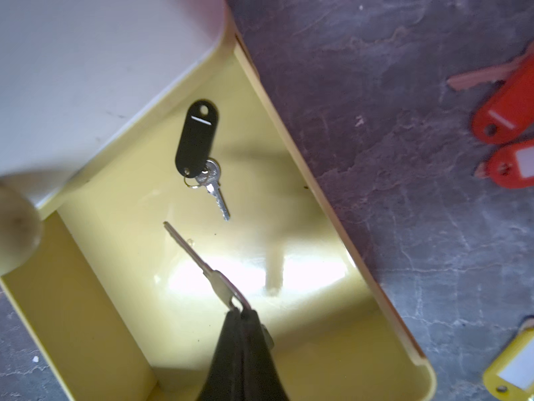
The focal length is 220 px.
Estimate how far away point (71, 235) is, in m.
0.191
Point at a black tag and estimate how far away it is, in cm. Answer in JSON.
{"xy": [201, 120], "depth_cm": 15.0}
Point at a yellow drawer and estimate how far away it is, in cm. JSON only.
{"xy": [118, 306], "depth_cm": 19.5}
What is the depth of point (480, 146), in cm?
12.3
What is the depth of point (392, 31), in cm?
12.7
